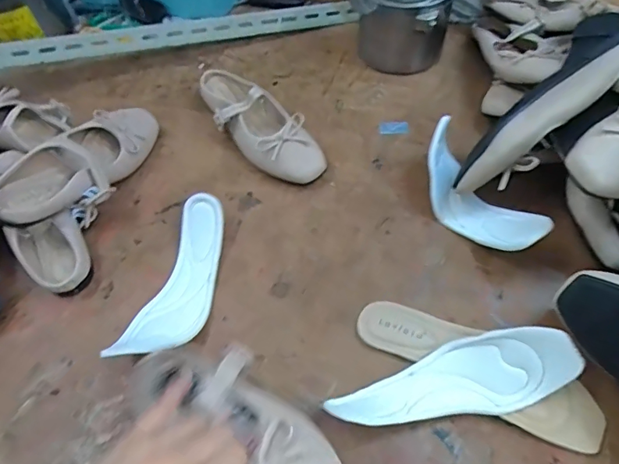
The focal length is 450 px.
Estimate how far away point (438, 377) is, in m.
0.38
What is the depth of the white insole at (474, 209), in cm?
51.8
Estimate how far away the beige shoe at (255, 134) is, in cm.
62.3
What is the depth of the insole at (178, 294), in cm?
50.6
